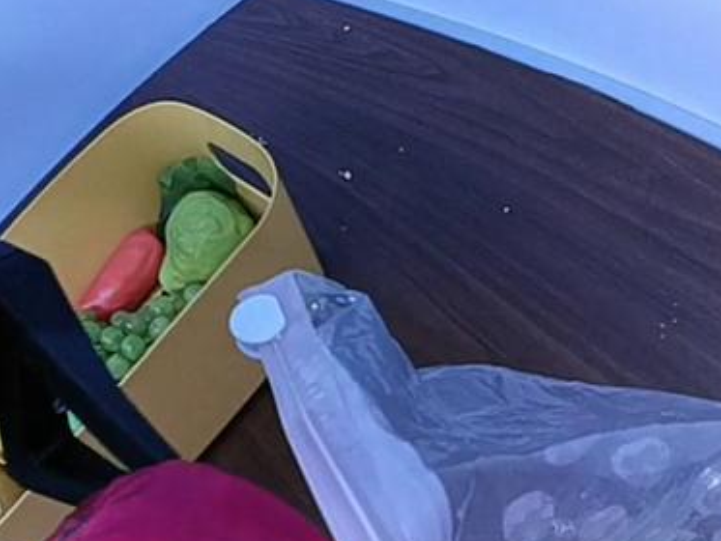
Please verify whether the lens is less than 60 cm from the surface at x=455, y=348.
Answer: Yes
For the log: distance between the surface at x=505, y=14 and the surface at x=648, y=68?
Answer: Roughly 14.7 cm.
What distance is the surface at x=648, y=68 from the camera at?
Answer: 46.2 cm from the camera.
Give me the depth of the surface at x=555, y=74.
Answer: The depth is 51.6 cm.
Tell me which of the surface at x=213, y=238 and the surface at x=171, y=456 sits nearer to the lens.
Answer: The surface at x=171, y=456, by the look of it.
Need depth of the surface at x=379, y=221 from the camera.
Answer: It's roughly 48.9 cm from the lens.
Distance from the surface at x=213, y=238 to the surface at x=379, y=221?
Answer: That's roughly 12.3 cm.
